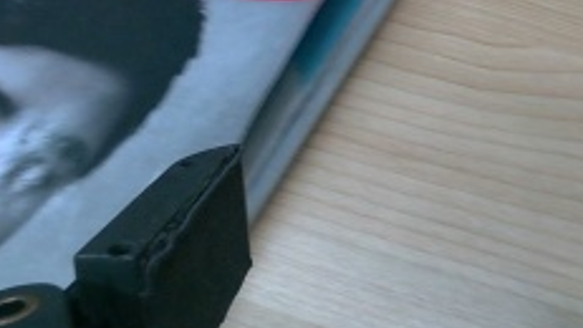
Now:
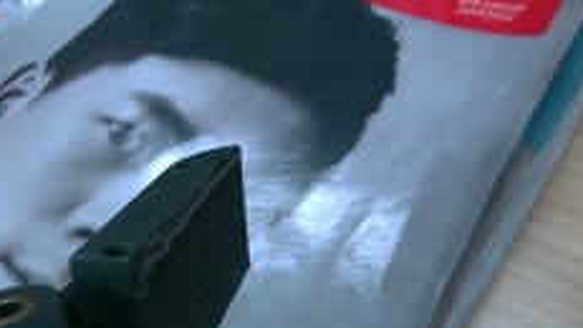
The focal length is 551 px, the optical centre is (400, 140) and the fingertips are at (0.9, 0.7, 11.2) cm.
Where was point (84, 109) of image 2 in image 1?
out of view
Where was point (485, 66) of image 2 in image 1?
[272, 26]
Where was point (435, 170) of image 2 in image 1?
[224, 113]
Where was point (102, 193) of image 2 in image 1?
out of view
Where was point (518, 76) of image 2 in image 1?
[292, 30]
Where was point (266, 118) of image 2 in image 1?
[84, 89]
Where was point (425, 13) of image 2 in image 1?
out of view
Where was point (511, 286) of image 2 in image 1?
[291, 201]
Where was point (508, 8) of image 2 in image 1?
out of view
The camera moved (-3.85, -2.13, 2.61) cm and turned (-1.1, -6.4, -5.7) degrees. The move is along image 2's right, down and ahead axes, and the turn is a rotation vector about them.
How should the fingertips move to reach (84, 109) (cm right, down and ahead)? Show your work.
Same point in image 1: out of view, so can't triangulate
Depth by eye ≈ 15.5 cm
Right of the camera = (x - centre x) · depth / focal length = (84 - 400) · 15.5 / 551 = -8.9 cm
Down from the camera = (y - centre y) · depth / focal length = (109 - 140) · 15.5 / 551 = -0.9 cm
Offset = (right, down, depth) - fingertips = (-8.9, -0.9, 15.5) - (0.9, 0.7, 11.2) = (-9.8, -1.6, 4.3) cm
Between the fingers? no
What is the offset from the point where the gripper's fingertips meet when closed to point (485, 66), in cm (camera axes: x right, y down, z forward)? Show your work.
Same point in image 1: (272, 26)
Lens distortion: small
With the camera's turn undone = (272, 26) rotated by (1.1, 6.4, 5.7) degrees = (347, 8)
Shift in x = 347 - 485 = -138 px
Pixels from centre = 347 - 400 = -53 px
Depth = (focal length · move right - pixels from centre · move ahead) / shift = (551 · (-3.85) - (-53) · 2.61) / (-138) = (-2121.35 - (-138.33)) / (-138) = -1983.02 / (-138) = 14.4 cm
Right of the camera = (x - centre x) · depth / focal length = (485 - 400) · 14.4 / 551 = 2.2 cm
Down from the camera = (y - centre y) · depth / focal length = (66 - 140) · 14.4 / 551 = -1.9 cm
Offset = (right, down, depth) - fingertips = (2.2, -1.9, 14.4) - (0.9, 0.7, 11.2) = (1.3, -2.6, 3.2) cm
Between the fingers? no
